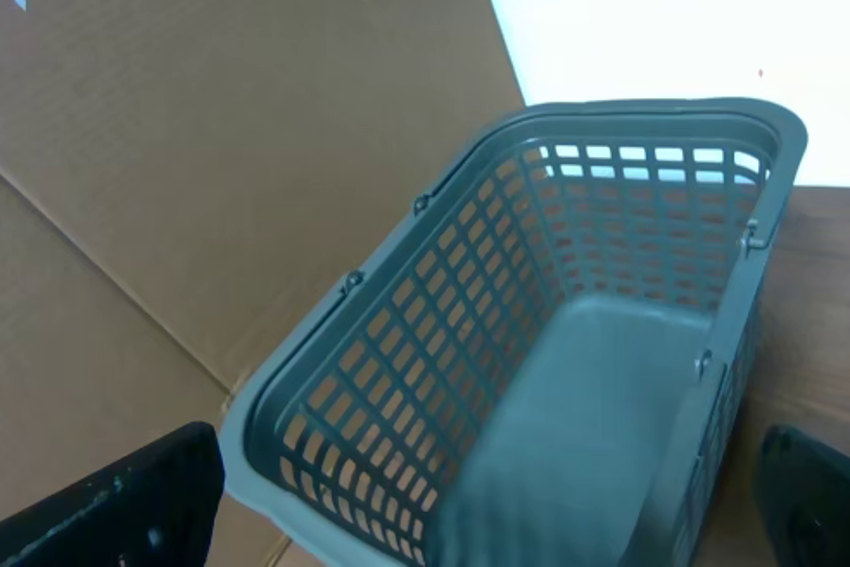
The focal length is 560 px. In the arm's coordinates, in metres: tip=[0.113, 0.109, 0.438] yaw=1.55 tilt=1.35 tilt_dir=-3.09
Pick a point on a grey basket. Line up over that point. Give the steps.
Grey basket: pixel (446, 343)
Spot straight below the gripper: below the image
Offset right in the image ≈ -0.133 m
Offset up in the image ≈ 0.310 m
Image right, in the arm's axes = (cos(yaw), sin(yaw)) = (cos(1.55), sin(1.55)) = (0.021, 1.000)
Image up, in the arm's axes = (-sin(yaw), cos(yaw)) = (-1.000, 0.021)
Move = offset right * image right + offset up * image up = -0.133 * (0.021, 1.000) + 0.310 * (-1.000, 0.021) = (-0.313, -0.126) m
New position = tip + move = (0.113, 0.109) + (-0.313, -0.126) = (-0.200, -0.017) m
Distance to move = sqrt((-0.313)^2 + (-0.126)^2) = 0.337 m
Lined up already (within 0.02 m)? 0.337 >= 0.02, so no
